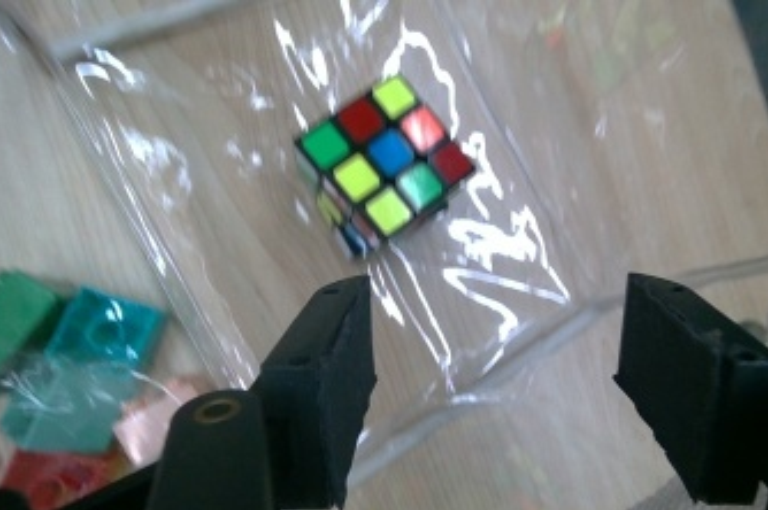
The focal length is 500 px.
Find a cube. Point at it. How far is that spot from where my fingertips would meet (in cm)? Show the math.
Where the fingertips would meet: pixel (496, 305), depth: about 11.2 cm
Cube: pixel (380, 161), depth: about 20.7 cm
Ahead = object depth - fingertip depth = 20.7 - 11.2 = 9.5 cm
Right of the fingertips: about -4.0 cm
Down from the fingertips: about -5.4 cm
Straight-line distance = sqrt(ahead^2 + right^2 + down^2) = sqrt(9.5^2 + (-4.0)^2 + (-5.4)^2) = 11.6 cm
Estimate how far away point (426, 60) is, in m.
0.280
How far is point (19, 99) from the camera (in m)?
0.225
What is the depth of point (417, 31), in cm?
28.0
